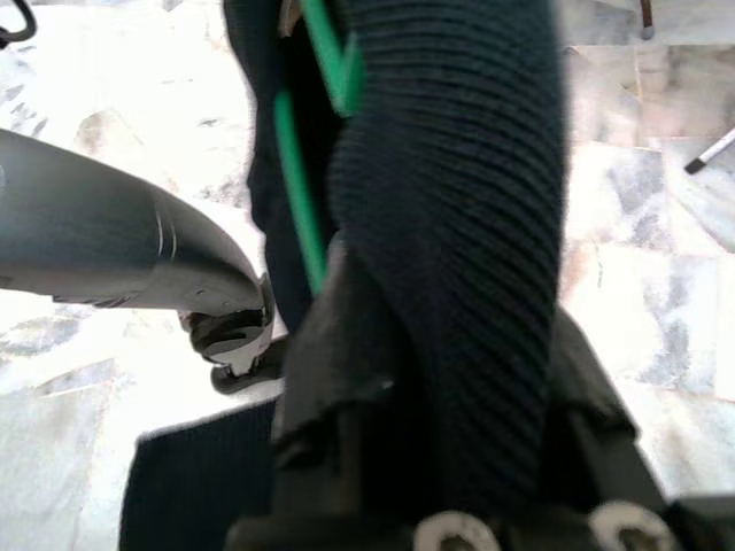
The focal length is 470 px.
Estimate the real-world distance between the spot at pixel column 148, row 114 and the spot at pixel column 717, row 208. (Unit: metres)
Somewhere around 1.234 m.

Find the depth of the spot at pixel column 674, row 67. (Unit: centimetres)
The spot at pixel column 674, row 67 sits about 109.3 cm away.

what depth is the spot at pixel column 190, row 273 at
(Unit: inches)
13.3 in from the camera.

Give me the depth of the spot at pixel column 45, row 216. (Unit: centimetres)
Depth: 23.7 cm.

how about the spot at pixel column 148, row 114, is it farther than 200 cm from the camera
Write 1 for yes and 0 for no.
0

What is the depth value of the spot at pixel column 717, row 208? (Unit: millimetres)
Estimated at 921 mm.

